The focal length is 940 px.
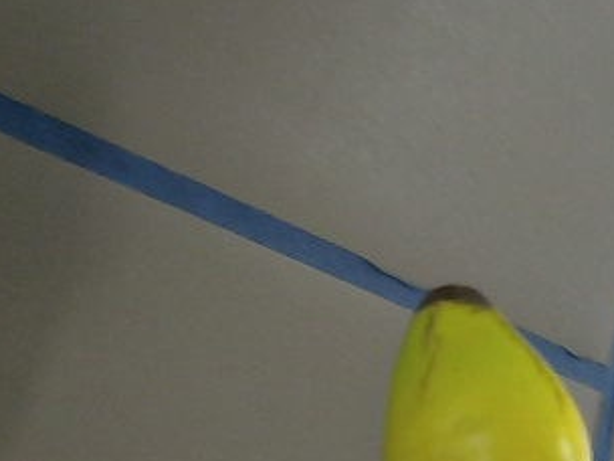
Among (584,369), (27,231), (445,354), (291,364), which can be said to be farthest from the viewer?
(584,369)

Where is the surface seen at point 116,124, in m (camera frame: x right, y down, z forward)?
(-0.054, -0.030, 0.278)

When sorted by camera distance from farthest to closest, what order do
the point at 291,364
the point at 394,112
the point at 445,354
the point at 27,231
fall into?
the point at 394,112 → the point at 291,364 → the point at 27,231 → the point at 445,354

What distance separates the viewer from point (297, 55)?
30.4 centimetres

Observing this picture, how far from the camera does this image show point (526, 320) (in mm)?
329

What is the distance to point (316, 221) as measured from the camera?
0.300 m

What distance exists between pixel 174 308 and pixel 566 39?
0.182m

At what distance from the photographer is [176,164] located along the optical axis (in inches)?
11.18

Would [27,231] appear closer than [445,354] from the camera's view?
No

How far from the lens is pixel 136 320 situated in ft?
0.898

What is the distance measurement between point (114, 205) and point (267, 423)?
7.8cm

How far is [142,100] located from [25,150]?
3.6 centimetres

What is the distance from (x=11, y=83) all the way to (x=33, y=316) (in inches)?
2.49

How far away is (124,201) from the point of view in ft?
0.907

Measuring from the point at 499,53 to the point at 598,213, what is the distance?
72 mm

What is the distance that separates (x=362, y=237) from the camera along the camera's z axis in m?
0.306

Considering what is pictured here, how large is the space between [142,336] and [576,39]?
0.198 meters

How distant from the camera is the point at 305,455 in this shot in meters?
0.289

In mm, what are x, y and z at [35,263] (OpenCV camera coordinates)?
(-72, 9, 265)

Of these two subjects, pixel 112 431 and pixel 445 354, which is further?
pixel 112 431

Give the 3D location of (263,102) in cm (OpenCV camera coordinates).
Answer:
(-1.3, -4.0, 29.7)

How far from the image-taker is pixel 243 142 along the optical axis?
293 millimetres

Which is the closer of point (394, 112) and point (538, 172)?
point (394, 112)
